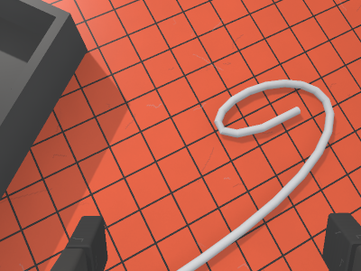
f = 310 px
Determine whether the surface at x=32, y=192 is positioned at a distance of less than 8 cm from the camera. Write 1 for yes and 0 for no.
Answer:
0
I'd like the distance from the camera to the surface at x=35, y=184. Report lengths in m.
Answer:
About 0.183 m
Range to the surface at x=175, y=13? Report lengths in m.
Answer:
About 0.211 m
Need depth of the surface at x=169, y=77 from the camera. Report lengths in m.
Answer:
About 0.202 m
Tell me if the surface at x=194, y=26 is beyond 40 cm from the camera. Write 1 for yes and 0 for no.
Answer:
0
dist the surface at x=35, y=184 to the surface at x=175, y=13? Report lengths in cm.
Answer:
About 14.2 cm
